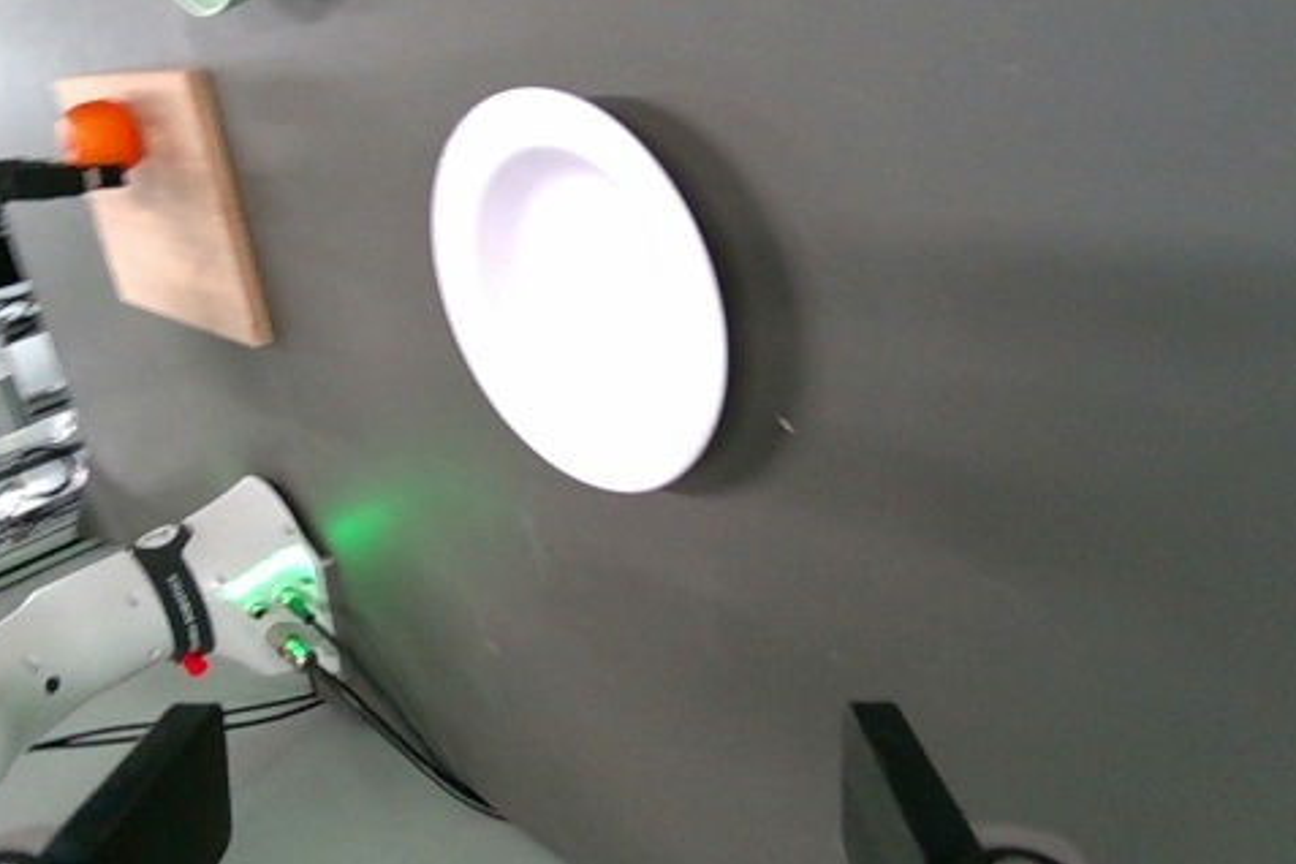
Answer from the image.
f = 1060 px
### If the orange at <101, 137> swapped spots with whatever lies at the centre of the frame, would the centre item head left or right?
Left.

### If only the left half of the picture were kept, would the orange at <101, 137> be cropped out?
No.

